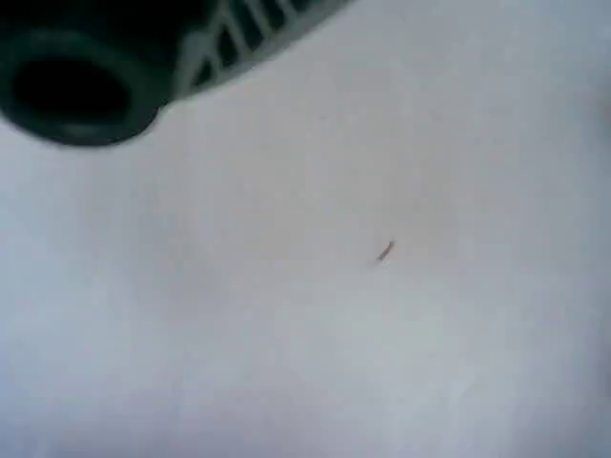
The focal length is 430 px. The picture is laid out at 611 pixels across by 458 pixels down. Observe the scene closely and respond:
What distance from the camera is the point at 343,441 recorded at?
8.12 inches

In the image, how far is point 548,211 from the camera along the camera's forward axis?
0.20 metres

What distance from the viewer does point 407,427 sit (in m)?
0.20

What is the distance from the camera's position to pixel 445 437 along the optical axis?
19.8 cm

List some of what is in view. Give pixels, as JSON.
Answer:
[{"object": "black sleeve", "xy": [67, 86]}]

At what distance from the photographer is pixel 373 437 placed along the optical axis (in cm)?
20.4

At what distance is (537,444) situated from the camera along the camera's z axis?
0.19m
